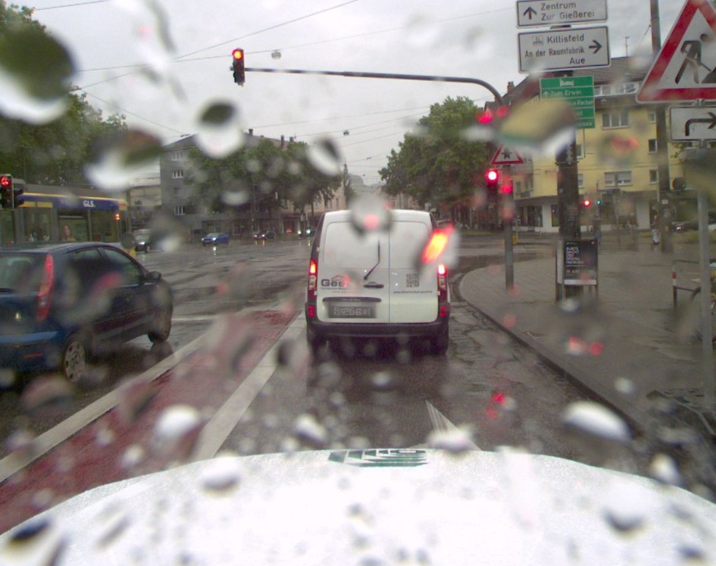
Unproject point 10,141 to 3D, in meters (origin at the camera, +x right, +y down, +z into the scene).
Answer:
(-8.64, -3.49, 14.68)

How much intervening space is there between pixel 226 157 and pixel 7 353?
73285 mm

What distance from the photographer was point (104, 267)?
5.89 metres

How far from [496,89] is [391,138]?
18.8 feet

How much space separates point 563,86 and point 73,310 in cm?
939

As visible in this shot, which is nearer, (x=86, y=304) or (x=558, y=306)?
(x=86, y=304)

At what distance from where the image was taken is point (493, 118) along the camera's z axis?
11.6 m

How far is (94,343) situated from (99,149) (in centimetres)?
7527

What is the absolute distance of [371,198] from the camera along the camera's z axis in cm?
695

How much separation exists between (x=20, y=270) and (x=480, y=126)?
8770 millimetres

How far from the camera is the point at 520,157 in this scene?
568 inches

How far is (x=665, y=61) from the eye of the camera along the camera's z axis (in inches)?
144

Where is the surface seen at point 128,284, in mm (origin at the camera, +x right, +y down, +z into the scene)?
(-2738, 8, 7215)

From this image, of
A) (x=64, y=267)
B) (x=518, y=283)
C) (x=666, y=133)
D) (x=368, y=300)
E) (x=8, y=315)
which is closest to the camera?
(x=666, y=133)

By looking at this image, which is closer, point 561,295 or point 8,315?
point 8,315

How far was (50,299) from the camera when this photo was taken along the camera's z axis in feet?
19.1

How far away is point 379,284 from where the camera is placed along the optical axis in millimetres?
6927

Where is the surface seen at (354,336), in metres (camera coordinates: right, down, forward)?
(-0.03, 0.60, 7.01)

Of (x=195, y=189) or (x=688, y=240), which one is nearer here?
(x=688, y=240)

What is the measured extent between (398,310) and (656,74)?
13.0 ft

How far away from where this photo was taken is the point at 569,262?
11475 millimetres

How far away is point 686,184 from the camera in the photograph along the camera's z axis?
51116mm

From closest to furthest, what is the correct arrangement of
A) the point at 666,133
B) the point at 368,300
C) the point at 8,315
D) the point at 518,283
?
the point at 666,133, the point at 8,315, the point at 368,300, the point at 518,283
